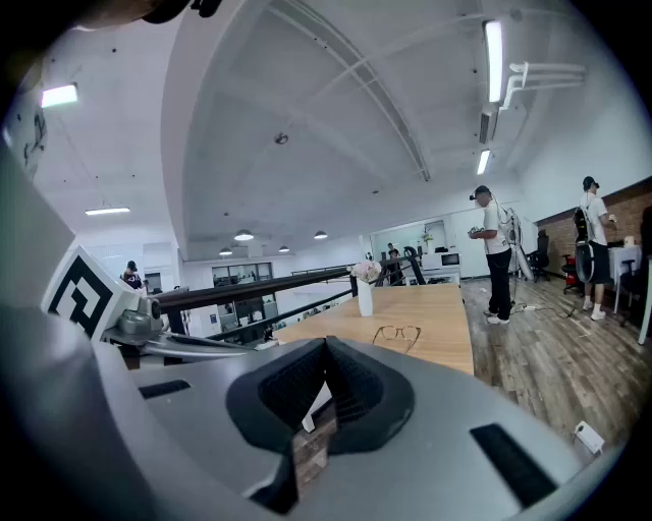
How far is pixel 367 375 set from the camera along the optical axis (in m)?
0.062

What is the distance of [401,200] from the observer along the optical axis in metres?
4.813

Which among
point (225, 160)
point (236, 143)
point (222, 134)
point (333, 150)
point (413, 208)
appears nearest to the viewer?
point (222, 134)

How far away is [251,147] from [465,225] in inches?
231.13

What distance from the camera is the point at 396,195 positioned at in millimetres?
4873

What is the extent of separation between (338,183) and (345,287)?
3385mm

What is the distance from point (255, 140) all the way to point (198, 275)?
512.8 cm

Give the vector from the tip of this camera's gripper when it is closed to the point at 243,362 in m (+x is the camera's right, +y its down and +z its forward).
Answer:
(-0.034, -0.003, -0.045)

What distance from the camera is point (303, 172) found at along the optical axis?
3.283 m

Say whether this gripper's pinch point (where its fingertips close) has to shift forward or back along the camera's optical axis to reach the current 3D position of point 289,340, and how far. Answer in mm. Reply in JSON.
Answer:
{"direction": "forward", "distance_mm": 487}

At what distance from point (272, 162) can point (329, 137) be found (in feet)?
4.049

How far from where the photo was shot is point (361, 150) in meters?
2.908

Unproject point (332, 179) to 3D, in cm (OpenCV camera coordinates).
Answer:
(11.6, -216.5, 379.1)

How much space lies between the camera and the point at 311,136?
2.353 meters

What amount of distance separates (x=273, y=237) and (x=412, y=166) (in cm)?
549.4

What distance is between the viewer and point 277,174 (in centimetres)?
312.5

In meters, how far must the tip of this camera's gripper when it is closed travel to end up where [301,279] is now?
0.906

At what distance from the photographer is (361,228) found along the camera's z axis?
556.9cm

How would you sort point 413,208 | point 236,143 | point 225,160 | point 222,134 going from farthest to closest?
point 413,208, point 225,160, point 236,143, point 222,134

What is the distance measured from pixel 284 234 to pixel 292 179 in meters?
2.973

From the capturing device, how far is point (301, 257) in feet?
21.421

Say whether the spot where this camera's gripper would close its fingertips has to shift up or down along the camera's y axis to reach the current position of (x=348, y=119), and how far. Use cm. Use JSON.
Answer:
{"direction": "up", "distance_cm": 252.7}

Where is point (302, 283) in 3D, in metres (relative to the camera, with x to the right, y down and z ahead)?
(-0.174, 0.149, 1.004)

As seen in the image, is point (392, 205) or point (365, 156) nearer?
point (365, 156)

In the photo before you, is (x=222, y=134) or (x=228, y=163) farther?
(x=228, y=163)

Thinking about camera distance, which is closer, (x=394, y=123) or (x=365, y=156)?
(x=394, y=123)

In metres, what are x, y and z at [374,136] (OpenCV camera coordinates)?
(0.941, -2.540, 2.563)
